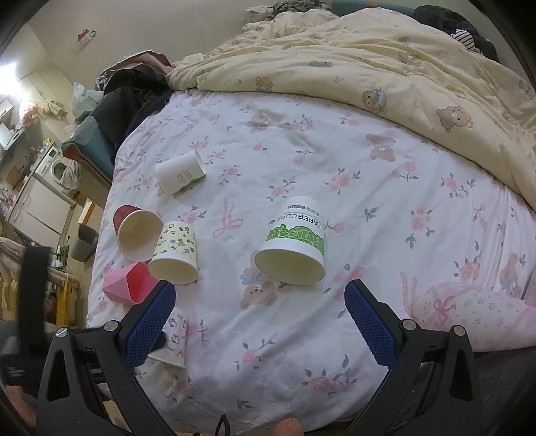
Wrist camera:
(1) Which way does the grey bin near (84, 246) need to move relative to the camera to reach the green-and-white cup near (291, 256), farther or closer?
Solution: closer
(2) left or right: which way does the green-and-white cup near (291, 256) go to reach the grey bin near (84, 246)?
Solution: left
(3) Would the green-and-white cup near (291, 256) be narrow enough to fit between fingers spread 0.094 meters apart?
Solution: yes
